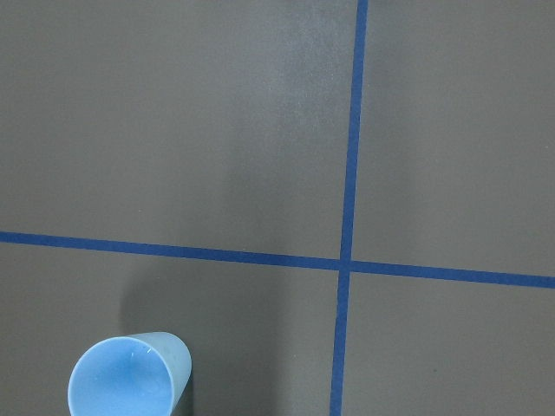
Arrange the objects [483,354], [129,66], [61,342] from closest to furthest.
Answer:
[483,354] < [61,342] < [129,66]

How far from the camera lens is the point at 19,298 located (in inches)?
14.81

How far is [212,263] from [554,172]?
321mm

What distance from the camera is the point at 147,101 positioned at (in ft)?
1.28

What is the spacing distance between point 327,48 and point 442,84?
11.4 centimetres

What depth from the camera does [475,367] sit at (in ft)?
1.13

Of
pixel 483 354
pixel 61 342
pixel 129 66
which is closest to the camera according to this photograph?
pixel 483 354

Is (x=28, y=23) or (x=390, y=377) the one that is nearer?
(x=390, y=377)

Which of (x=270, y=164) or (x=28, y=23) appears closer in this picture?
(x=270, y=164)

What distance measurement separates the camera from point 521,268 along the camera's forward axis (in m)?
0.35

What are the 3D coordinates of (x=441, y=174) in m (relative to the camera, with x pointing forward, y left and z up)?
(0.365, -0.150, 0.029)

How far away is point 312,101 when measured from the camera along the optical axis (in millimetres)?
380

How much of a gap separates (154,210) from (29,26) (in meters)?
0.24

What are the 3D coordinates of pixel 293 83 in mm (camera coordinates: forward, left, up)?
(383, -15, 118)

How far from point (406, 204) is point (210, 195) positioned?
0.593 feet

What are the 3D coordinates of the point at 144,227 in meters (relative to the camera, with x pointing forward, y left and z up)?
(0.376, 0.125, -0.020)

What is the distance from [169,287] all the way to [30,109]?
22.7 centimetres

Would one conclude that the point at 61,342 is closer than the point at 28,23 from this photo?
Yes

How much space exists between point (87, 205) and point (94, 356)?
5.85 inches

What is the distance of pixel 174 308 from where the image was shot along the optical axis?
1.202 ft

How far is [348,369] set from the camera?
1.150 feet

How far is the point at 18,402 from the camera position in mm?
366

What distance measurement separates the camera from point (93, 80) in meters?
0.40
